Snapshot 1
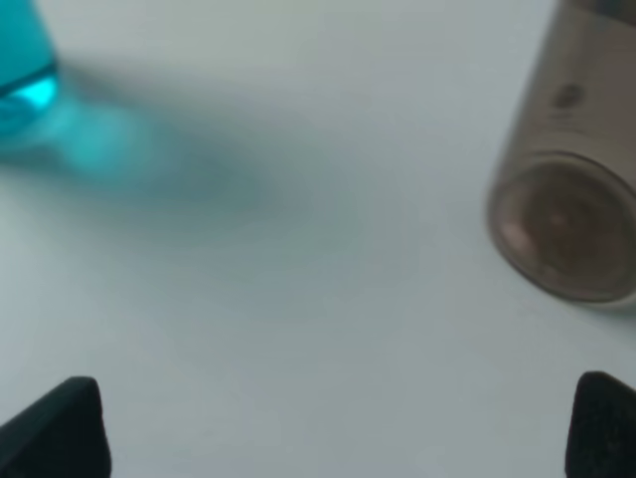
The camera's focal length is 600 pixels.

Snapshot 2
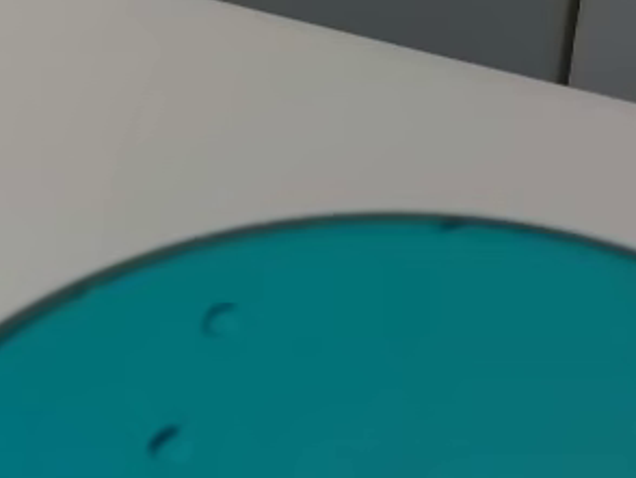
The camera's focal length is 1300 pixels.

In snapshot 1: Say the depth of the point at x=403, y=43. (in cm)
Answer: 28.7cm
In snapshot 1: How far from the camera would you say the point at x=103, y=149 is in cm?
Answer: 25.0cm
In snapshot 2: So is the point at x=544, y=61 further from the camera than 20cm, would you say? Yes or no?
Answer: yes
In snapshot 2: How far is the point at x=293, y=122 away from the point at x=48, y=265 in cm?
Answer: 6.7cm
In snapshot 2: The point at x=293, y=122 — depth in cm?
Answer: 29.7cm
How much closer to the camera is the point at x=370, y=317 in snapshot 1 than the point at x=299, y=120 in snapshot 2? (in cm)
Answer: 7.9cm
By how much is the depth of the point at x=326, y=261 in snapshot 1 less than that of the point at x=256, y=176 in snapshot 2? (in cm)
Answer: 5.4cm
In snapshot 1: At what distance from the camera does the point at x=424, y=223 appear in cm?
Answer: 23.6cm
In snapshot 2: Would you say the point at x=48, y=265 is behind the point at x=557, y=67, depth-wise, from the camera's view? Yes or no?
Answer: no
